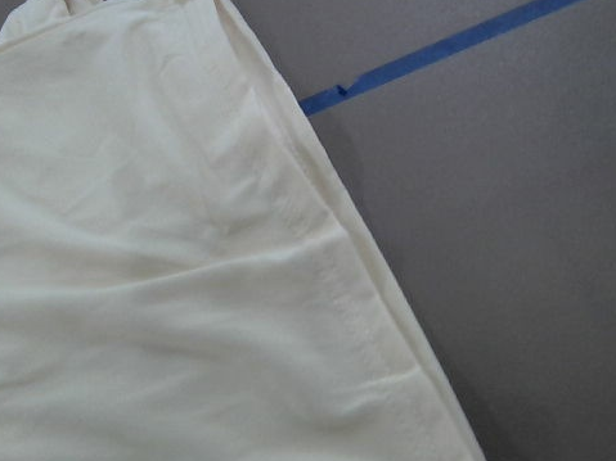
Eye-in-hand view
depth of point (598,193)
24.5 centimetres.
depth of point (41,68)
34.4 centimetres.
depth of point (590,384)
22.6 centimetres.
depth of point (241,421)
25.6 centimetres.
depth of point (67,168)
31.7 centimetres.
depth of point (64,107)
33.3 centimetres.
